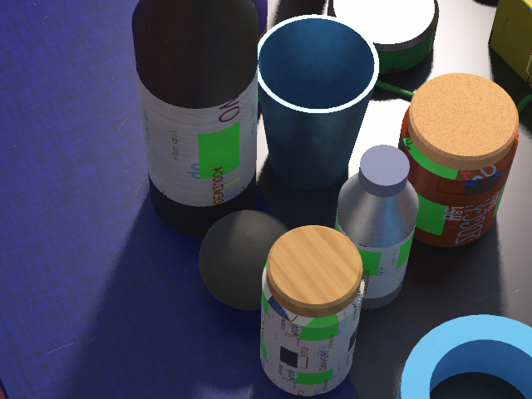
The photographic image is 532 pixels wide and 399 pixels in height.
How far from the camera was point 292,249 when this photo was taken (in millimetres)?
751

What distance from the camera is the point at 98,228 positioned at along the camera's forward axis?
903 millimetres

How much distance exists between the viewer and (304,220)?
908 millimetres

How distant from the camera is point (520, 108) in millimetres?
959

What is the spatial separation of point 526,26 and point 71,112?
34.3 centimetres

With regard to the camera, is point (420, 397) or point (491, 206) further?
point (491, 206)

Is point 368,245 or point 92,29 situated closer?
point 368,245

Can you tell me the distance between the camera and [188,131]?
2.606 ft

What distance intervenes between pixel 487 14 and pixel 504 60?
0.048 m

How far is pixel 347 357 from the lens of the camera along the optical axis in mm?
808

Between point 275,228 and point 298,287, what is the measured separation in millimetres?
102

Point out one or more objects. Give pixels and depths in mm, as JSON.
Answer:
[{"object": "bottle", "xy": [380, 220], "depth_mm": 784}]

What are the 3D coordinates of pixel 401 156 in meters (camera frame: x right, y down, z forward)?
(0.082, -0.026, 0.773)

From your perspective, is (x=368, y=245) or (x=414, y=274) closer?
(x=368, y=245)

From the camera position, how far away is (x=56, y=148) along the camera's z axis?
0.939 metres

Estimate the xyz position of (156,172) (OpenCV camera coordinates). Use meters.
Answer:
(-0.073, -0.018, 0.856)

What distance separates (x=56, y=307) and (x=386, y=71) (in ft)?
1.009

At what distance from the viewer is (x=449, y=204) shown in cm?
84.6
